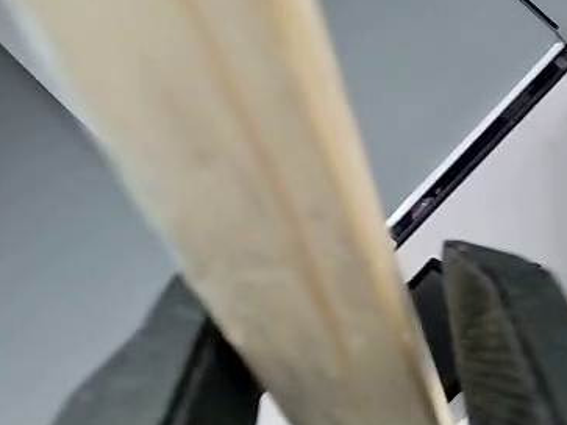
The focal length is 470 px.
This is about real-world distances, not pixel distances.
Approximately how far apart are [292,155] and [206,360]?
0.027m

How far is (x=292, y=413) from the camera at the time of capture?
2.90 inches

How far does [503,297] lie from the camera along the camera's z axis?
62 millimetres

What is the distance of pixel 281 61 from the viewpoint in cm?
5.4

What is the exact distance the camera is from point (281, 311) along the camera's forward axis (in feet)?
0.209

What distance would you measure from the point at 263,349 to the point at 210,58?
3.9cm

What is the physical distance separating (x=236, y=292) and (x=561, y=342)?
0.043 meters

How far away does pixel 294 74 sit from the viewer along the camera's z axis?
55mm

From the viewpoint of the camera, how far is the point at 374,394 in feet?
0.224

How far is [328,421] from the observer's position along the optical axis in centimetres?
7.3

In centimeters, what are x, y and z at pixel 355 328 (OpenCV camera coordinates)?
(1.0, 1.6, 6.3)

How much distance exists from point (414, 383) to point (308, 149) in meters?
0.039

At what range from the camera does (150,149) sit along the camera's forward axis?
0.059m

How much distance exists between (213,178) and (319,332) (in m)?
0.025

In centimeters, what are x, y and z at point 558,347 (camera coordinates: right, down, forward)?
(3.5, 1.7, 5.5)

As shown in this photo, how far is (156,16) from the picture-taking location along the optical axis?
0.177ft

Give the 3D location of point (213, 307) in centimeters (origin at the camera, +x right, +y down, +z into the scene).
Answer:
(-0.9, 1.3, 6.5)

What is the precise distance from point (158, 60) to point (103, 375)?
0.038 metres
